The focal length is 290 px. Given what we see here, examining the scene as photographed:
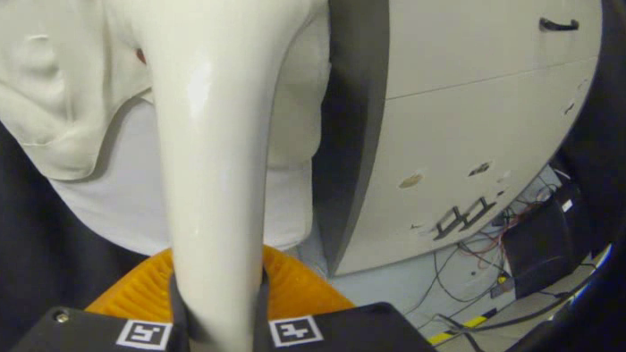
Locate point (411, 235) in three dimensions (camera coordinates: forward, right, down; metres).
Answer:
(0.606, 0.221, 0.151)

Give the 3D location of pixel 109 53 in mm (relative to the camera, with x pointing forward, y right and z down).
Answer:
(160, -147, -104)

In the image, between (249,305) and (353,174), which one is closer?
(249,305)

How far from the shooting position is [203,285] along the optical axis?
93 millimetres

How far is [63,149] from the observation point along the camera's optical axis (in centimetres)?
21.9

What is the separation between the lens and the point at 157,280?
10.2cm

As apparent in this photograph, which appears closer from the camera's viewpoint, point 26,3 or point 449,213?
point 26,3

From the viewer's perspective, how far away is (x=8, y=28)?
0.111 meters

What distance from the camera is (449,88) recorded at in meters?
0.239

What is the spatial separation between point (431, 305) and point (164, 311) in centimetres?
121.1

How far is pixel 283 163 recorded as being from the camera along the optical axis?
264 millimetres

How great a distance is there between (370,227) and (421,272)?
669 millimetres

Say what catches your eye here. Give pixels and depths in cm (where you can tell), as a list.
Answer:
- white cabinet (476, 84)
- cream buttoned shirt (30, 12): 11.1 cm

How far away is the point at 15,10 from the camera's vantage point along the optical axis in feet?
0.335

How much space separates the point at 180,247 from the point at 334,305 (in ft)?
0.202

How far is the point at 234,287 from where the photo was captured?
9.6 cm

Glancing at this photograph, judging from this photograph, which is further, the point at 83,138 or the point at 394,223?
the point at 394,223

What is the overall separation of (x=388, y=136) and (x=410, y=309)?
100.3 cm
